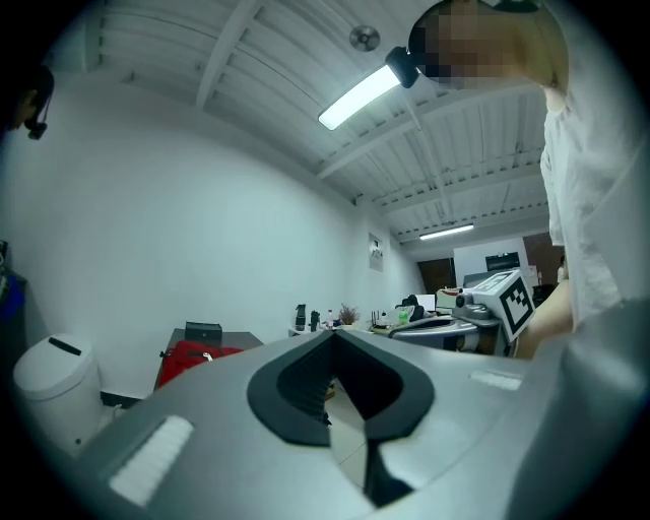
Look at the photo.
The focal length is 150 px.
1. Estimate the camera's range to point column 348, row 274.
218 centimetres
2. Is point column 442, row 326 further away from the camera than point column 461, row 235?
no
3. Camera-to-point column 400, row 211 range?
276 centimetres
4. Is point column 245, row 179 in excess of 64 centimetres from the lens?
yes
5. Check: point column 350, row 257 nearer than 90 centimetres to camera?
no
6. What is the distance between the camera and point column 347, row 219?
236 centimetres
